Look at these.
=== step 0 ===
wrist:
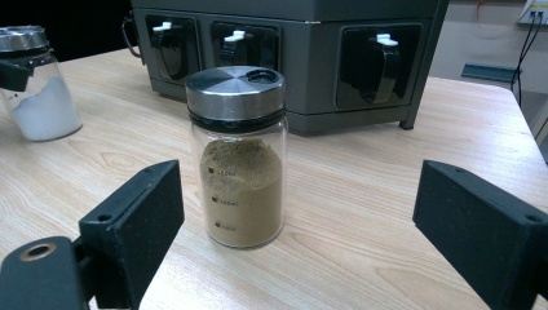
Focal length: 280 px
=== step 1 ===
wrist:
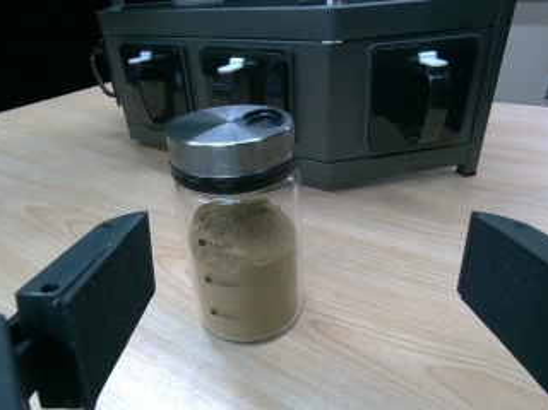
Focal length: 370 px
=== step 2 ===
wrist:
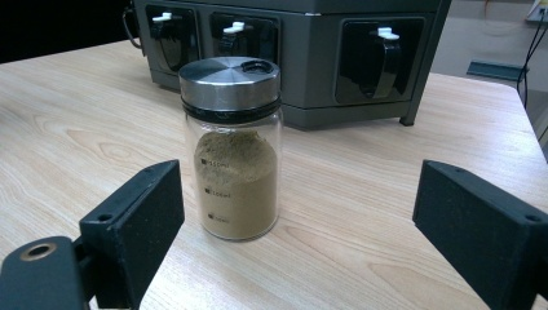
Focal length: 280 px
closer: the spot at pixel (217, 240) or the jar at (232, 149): the jar at (232, 149)
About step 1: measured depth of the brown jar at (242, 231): 16.5 cm
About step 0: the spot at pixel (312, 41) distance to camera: 26.8 cm
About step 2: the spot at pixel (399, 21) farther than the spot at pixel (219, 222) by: 8.0 cm
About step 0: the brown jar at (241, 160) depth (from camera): 16.1 cm
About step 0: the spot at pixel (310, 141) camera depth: 32.8 cm
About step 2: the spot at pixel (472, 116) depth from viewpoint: 37.4 cm
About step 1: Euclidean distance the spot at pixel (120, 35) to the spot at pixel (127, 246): 35.5 cm
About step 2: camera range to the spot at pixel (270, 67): 16.1 cm
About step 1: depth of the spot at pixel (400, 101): 28.7 cm
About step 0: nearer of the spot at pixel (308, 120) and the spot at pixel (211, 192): the spot at pixel (211, 192)
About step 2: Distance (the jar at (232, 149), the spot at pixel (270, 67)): 5.2 cm
